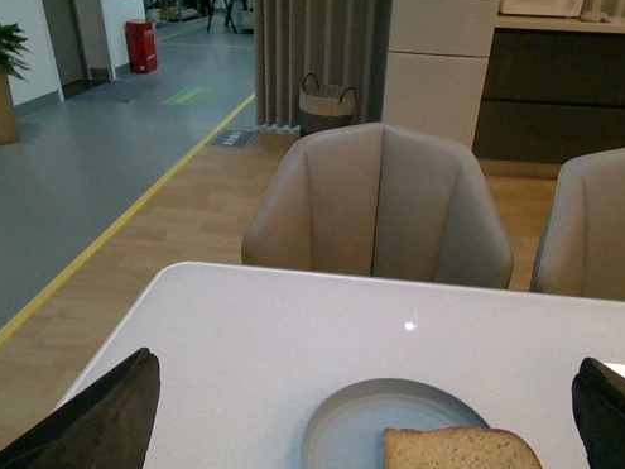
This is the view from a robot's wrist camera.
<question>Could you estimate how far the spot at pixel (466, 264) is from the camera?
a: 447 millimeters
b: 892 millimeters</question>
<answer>b</answer>
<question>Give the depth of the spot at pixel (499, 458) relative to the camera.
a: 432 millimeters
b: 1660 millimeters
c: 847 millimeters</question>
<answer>a</answer>
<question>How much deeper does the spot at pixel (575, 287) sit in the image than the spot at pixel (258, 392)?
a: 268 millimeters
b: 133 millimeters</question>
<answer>a</answer>
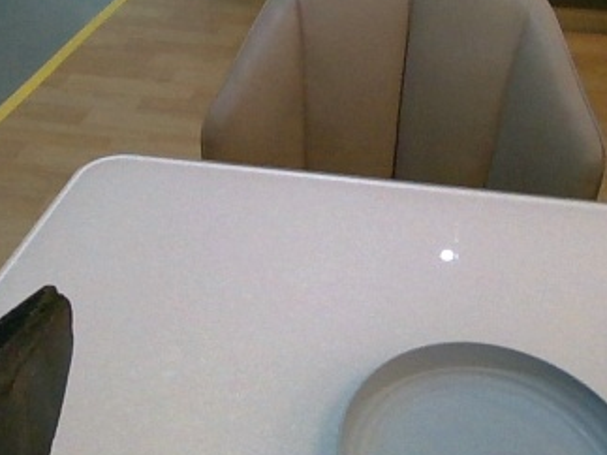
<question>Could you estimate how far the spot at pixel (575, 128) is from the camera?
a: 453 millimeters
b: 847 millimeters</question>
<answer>b</answer>
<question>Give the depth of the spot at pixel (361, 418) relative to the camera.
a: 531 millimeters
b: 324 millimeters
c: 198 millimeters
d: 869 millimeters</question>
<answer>a</answer>
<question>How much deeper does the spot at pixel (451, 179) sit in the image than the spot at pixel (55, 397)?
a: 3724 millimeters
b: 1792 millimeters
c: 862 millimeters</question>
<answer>c</answer>
